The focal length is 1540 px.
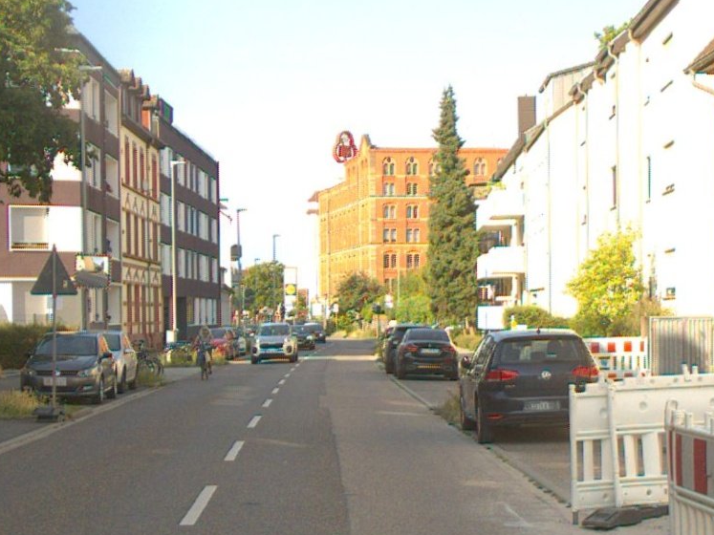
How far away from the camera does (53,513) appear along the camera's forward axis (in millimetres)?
13079

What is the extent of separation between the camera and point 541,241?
6769cm

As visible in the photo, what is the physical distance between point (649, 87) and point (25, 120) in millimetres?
18108

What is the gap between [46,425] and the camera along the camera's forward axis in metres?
24.9

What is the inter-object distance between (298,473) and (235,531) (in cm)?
479

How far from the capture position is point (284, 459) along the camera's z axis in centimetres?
1821

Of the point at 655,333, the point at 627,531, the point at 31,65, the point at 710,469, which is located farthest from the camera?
the point at 31,65

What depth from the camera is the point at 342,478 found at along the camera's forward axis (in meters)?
15.9

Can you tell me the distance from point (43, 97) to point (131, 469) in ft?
105

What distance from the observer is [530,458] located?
17926mm

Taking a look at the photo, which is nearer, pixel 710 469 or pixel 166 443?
pixel 710 469

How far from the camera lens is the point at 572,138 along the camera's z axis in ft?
209

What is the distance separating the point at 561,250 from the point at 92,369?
3480 centimetres

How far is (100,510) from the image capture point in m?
13.2

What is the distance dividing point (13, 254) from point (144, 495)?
50.6m

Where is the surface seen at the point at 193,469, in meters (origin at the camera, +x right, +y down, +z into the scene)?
(-1.79, 2.10, 16.82)

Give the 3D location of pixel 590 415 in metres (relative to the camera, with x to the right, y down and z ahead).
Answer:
(1.88, 1.13, 12.39)

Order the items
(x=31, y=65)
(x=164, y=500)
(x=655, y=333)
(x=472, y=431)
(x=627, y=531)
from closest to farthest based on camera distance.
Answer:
(x=627, y=531)
(x=164, y=500)
(x=472, y=431)
(x=655, y=333)
(x=31, y=65)

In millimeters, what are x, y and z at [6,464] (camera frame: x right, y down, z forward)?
(-4149, 2227, 18161)

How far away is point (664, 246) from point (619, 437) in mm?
31636

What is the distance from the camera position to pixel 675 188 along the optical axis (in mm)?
41268

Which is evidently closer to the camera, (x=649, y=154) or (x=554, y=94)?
(x=649, y=154)

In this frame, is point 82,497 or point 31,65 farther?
point 31,65
